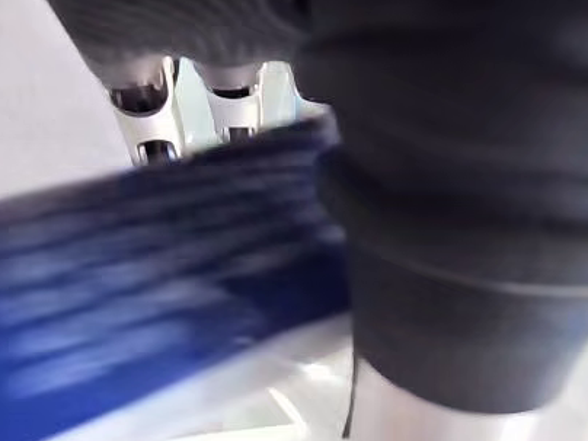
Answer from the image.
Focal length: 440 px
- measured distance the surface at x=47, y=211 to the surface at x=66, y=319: 0.03 meters.
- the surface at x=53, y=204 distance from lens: 0.09 meters.
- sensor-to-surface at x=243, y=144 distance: 0.10 meters.
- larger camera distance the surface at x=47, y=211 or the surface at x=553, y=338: The surface at x=47, y=211.
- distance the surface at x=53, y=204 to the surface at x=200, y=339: 0.04 meters.
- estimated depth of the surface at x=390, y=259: 0.05 meters.
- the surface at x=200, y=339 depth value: 0.07 meters.
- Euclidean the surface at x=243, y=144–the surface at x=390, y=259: 0.06 meters.
